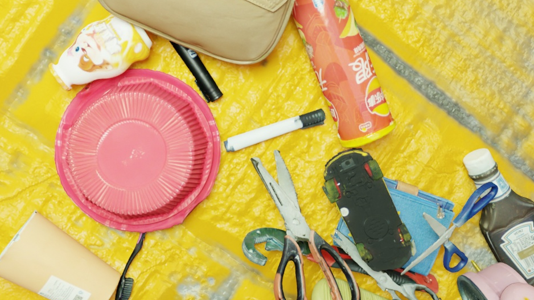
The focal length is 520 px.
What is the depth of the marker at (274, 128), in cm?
64.4
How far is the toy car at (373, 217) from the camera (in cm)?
62.8
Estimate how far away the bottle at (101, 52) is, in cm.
57.8
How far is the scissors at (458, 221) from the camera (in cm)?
64.4
